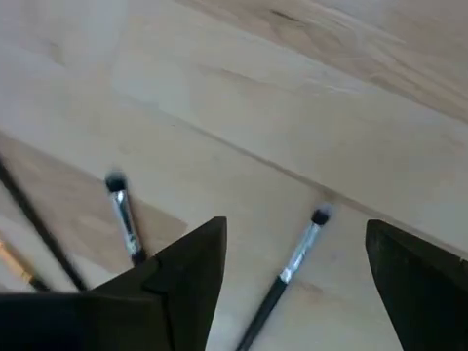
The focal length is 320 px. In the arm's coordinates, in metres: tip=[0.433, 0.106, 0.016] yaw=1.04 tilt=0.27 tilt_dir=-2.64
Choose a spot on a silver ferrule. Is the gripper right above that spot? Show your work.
Silver ferrule: pixel (292, 262)
Where the gripper would land: (307, 207)
Gap right in the image: about -0.006 m
Gap up in the image: about -0.027 m
Image right, in the arm's axes = (cos(yaw), sin(yaw)) = (cos(1.04), sin(1.04)) = (0.506, 0.862)
Image up, in the arm's axes = (-sin(yaw), cos(yaw)) = (-0.862, 0.506)
Move = gap right * image right + gap up * image up = -0.006 * (0.506, 0.862) + (-0.027) * (-0.862, 0.506) = (0.020, -0.019) m
New position = tip + move = (0.433, 0.106) + (0.020, -0.019) = (0.453, 0.087) m
Distance to move = sqrt(0.020^2 + (-0.019)^2) = 0.028 m
Lined up (within 0.02 m)? 0.028 >= 0.02, so no
